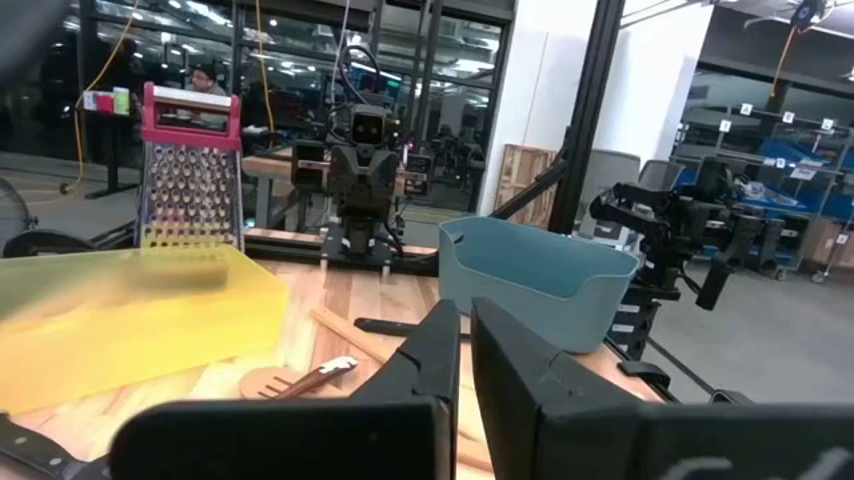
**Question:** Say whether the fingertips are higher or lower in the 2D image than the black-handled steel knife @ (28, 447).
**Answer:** In the 2D image, the fingertips appear higher than the black-handled steel knife @ (28, 447).

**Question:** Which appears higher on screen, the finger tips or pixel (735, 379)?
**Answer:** The finger tips are higher in the photo.

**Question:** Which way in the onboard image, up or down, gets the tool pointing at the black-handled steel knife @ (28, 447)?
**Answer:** The answer is down.

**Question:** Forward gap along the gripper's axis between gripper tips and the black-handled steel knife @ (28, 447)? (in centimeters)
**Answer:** I'd say 12.8 cm.

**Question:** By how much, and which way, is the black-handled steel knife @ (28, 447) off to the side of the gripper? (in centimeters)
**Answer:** Around 28.2 cm left.

